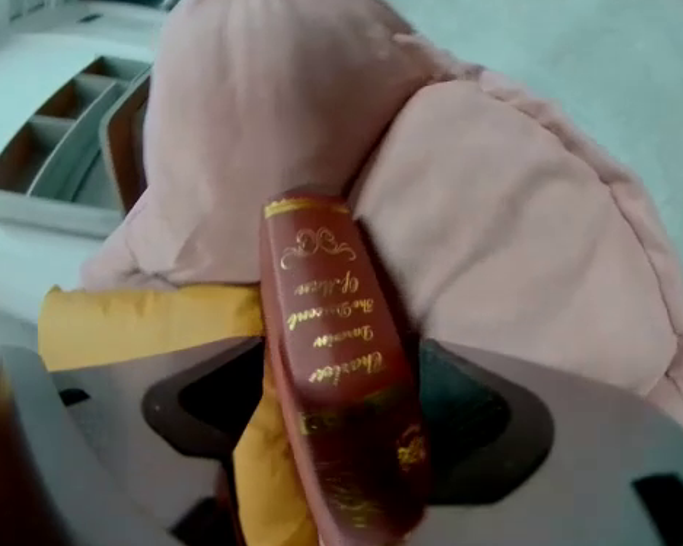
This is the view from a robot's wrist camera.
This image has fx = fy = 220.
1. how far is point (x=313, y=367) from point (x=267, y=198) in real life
~0.100 m
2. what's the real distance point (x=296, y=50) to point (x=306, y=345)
Around 0.132 m.
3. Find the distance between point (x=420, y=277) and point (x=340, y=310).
It comes to 0.046 m.
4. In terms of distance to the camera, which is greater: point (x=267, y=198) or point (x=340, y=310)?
Point (x=267, y=198), by depth.
